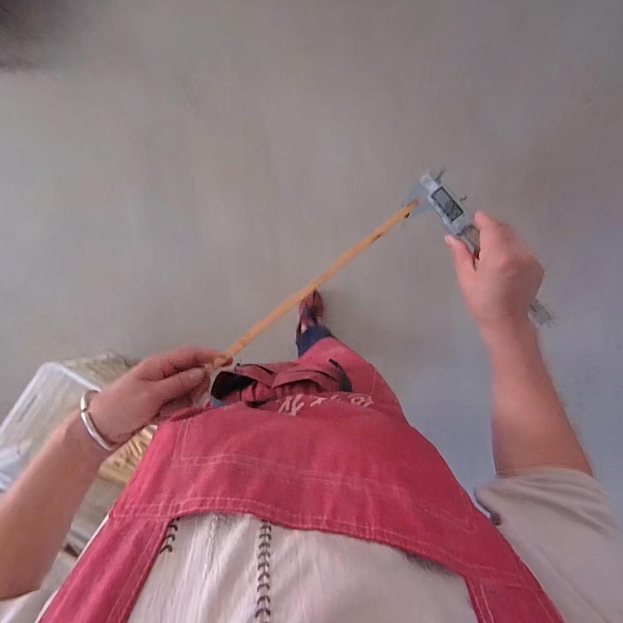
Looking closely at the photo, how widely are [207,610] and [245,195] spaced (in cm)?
144.8

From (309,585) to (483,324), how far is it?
0.315 m

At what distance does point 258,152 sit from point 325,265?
0.575m

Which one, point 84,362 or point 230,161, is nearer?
point 84,362

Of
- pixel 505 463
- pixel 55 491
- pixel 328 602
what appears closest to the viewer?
pixel 328 602

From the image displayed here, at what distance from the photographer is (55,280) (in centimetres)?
142.7

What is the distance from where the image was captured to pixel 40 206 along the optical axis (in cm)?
155.4

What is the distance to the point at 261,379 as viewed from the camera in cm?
50.0

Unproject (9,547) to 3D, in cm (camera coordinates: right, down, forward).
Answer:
(-26.4, 20.6, 28.0)

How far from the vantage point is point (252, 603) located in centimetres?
15.8

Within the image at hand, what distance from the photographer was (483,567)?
0.195 m

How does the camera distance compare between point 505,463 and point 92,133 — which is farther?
point 92,133

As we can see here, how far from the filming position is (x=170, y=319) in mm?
1643

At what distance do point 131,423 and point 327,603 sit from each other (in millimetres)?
269

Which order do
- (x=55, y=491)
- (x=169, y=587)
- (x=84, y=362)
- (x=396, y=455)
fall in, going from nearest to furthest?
(x=169, y=587)
(x=396, y=455)
(x=55, y=491)
(x=84, y=362)

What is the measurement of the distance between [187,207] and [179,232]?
0.527ft

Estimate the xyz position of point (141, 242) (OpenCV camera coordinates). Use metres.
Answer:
(-0.797, -0.325, 1.507)

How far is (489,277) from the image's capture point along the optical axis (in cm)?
35.2

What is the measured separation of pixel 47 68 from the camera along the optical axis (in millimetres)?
1416

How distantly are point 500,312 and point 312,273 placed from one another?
3.784 ft

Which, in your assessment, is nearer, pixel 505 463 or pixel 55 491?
pixel 55 491

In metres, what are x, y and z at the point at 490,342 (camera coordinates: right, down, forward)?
(0.207, 0.035, 0.371)

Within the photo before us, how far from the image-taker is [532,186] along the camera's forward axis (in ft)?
3.221
